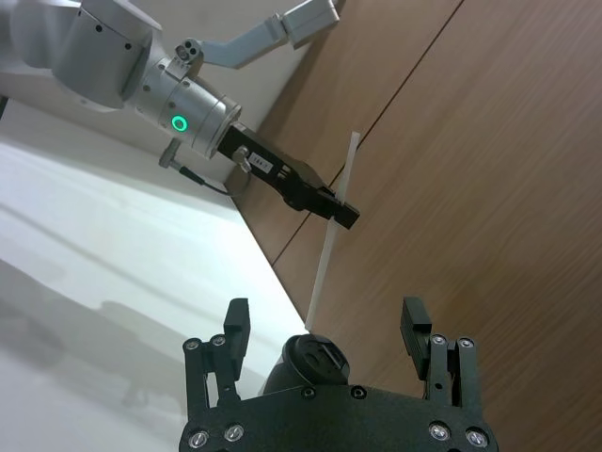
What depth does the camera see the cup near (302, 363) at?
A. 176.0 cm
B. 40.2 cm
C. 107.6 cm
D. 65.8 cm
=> B. 40.2 cm
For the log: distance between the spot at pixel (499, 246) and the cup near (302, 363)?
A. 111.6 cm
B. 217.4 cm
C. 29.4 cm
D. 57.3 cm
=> C. 29.4 cm
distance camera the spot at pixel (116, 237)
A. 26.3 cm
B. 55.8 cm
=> B. 55.8 cm
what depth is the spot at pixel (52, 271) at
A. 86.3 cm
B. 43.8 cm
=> B. 43.8 cm
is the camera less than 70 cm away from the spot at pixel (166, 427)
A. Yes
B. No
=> A. Yes
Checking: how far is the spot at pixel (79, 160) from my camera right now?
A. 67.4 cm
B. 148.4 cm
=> A. 67.4 cm
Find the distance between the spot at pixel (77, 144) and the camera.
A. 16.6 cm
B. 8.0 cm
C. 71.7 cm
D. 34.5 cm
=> C. 71.7 cm
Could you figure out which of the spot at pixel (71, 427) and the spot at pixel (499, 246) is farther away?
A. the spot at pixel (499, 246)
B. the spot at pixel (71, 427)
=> A. the spot at pixel (499, 246)
